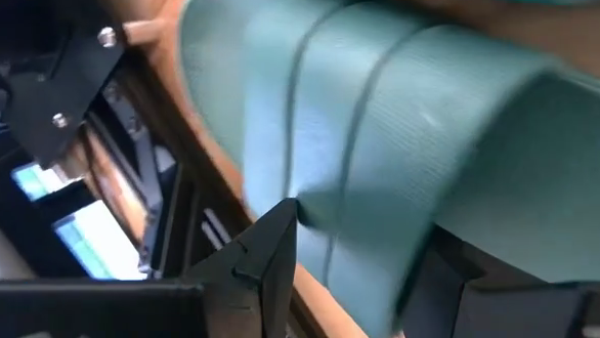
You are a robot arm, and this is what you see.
how far is the tucked green slide at <386, 117> away from the gripper tips
Report lengths in centimetres. Just the number.
Answer:
4.3
